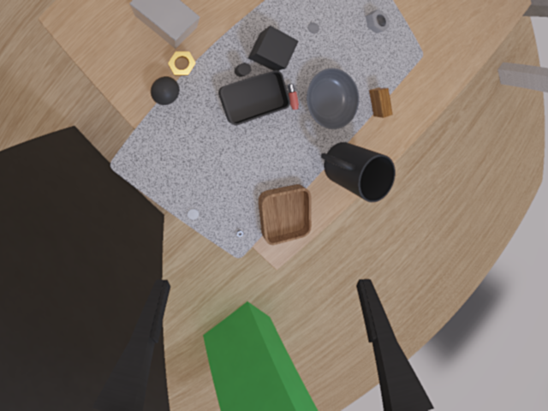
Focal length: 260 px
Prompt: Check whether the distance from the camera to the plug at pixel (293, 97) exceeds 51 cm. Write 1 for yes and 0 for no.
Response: 0

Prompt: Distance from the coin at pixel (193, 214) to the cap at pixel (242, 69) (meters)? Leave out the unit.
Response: 0.230

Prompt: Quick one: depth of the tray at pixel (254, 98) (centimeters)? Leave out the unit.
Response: 36.8

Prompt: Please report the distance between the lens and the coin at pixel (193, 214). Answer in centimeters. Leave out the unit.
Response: 40.5

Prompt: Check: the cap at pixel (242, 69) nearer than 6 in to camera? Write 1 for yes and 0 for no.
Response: 0

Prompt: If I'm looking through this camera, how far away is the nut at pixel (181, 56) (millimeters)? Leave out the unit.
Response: 299

